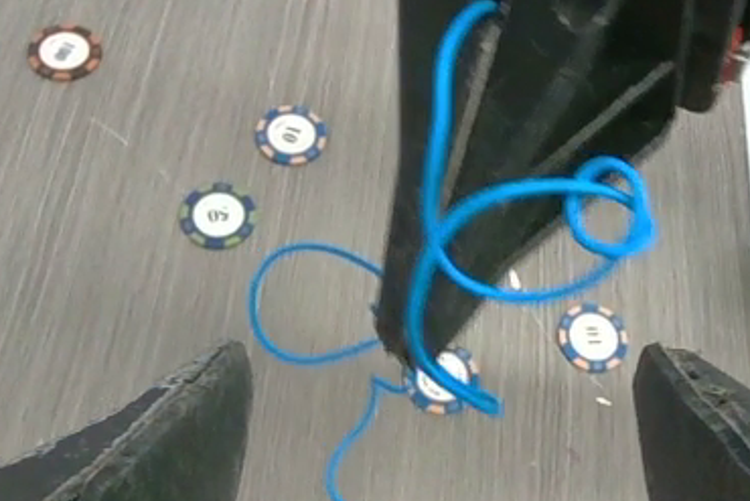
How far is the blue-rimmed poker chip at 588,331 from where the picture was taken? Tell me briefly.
It's 491 millimeters away.
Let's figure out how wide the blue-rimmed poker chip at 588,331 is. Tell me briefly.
Probably around 40 millimeters.
